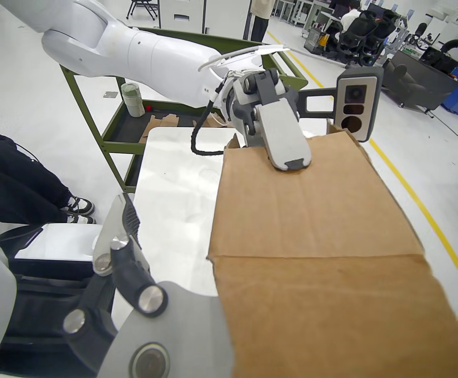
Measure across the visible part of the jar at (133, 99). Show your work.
True size ≈ 7.9 cm
Edges: (124, 102), (141, 97)
Size in pixels = √((141 - 124)² + (102 - 97)²) = 18 px
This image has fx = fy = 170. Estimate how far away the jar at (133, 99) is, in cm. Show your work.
Depth = focal length · true size / size in pixels = 170 · 7.9 / 18 = 74.6 cm
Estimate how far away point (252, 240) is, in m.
0.076
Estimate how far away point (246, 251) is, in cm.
7.3
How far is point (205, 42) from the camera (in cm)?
68.5
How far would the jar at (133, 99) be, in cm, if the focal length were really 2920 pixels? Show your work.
Depth = focal length · true size / size in pixels = 2920 · 7.9 / 18 = 1281.6 cm
